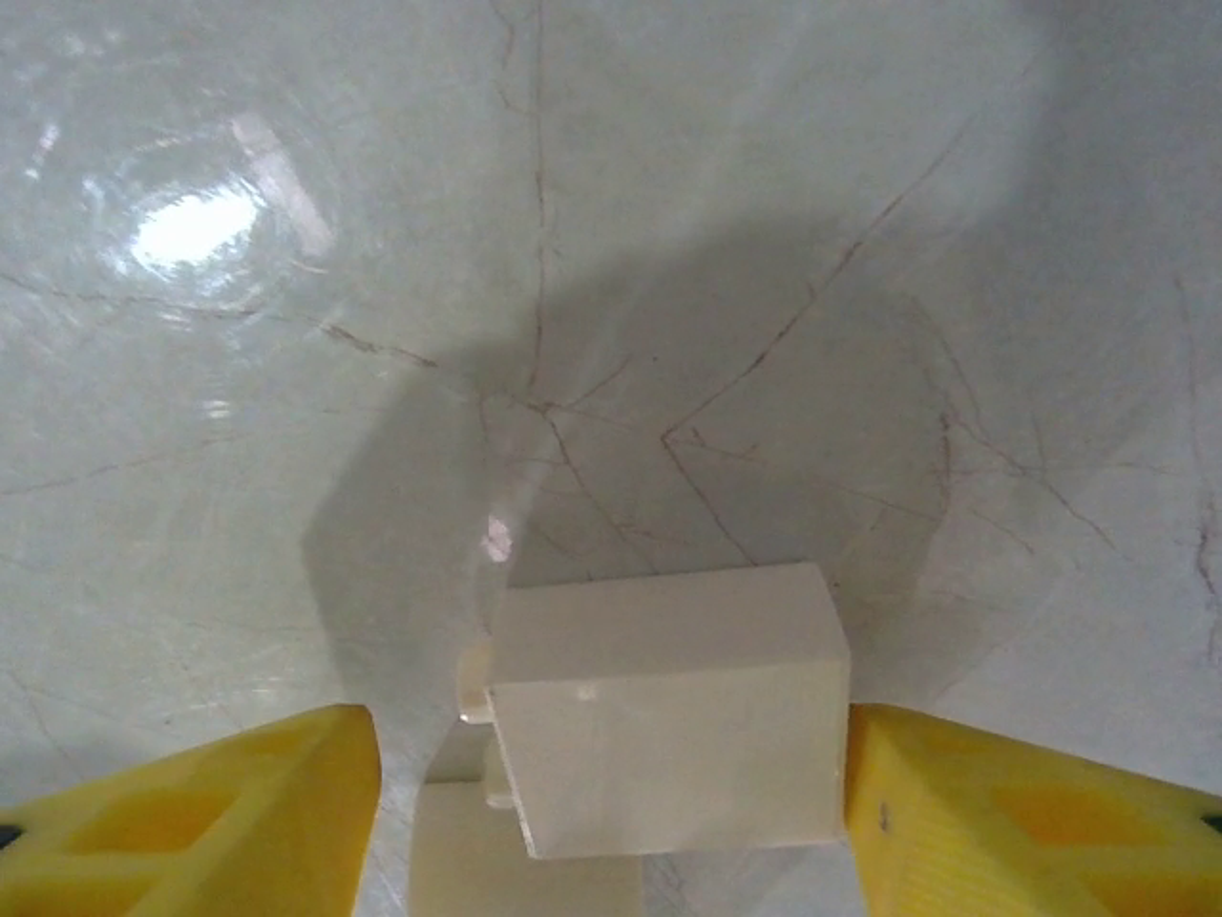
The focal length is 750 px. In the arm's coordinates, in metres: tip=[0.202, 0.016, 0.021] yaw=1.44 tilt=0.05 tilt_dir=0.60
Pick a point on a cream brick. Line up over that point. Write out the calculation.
Cream brick: pixel (671, 707)
Going straight down, the gripper lands at: (606, 744)
Gap right in the image ≈ 0.006 m
Gap up in the image ≈ 0.015 m
Image right, in the arm's axes = (cos(yaw), sin(yaw)) = (cos(1.44), sin(1.44)) = (0.130, 0.991)
Image up, in the arm's axes = (-sin(yaw), cos(yaw)) = (-0.991, 0.130)
Move = gap right * image right + gap up * image up = 0.006 * (0.130, 0.991) + 0.015 * (-0.991, 0.130) = (-0.014, 0.008) m
Target = tip + move = (0.202, 0.016) + (-0.014, 0.008) = (0.188, 0.024) m
Distance to move = sqrt((-0.014)^2 + 0.008^2) = 0.016 m
Already lined up (within 0.02 m)? 0.016 < 0.02, so yes
